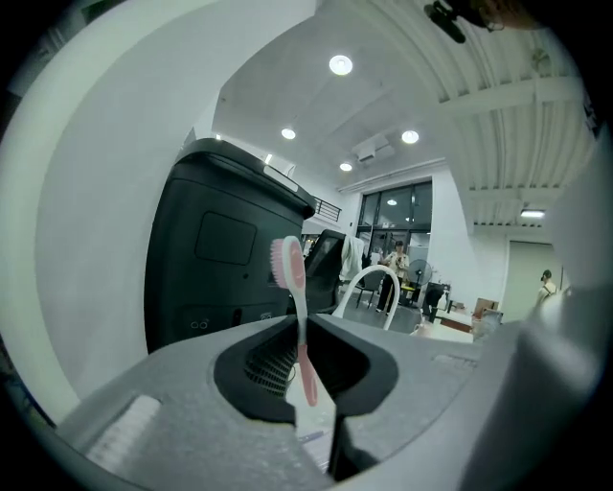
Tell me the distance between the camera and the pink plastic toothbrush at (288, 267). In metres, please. 0.10
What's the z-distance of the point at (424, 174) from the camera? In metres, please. 4.10
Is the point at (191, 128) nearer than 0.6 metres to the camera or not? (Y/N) N
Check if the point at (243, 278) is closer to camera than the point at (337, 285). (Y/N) Y
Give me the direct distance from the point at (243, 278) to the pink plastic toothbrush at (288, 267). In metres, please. 0.37
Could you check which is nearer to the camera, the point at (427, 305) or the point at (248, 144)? point at (427, 305)
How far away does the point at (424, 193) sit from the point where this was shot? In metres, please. 4.48
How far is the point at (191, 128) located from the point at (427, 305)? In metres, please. 5.92
